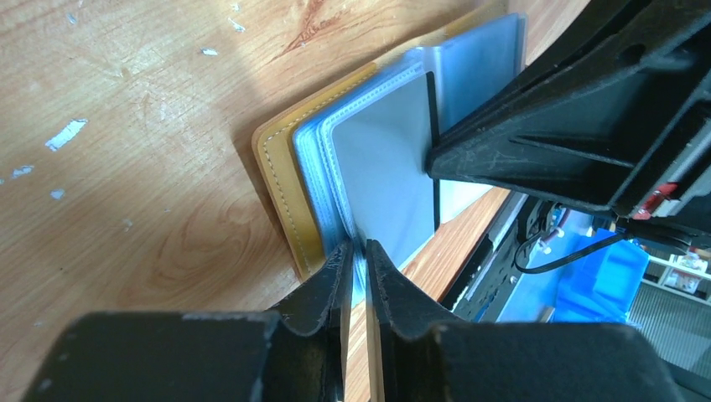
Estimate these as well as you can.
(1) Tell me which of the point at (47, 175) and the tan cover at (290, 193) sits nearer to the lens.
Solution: point at (47, 175)
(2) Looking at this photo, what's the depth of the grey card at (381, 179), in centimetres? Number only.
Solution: 14.4
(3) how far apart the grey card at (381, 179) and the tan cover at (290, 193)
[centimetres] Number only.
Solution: 4.0
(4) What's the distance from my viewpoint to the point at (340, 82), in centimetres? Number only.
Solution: 12.2
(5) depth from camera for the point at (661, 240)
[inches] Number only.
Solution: 12.7
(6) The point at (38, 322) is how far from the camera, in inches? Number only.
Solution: 3.3
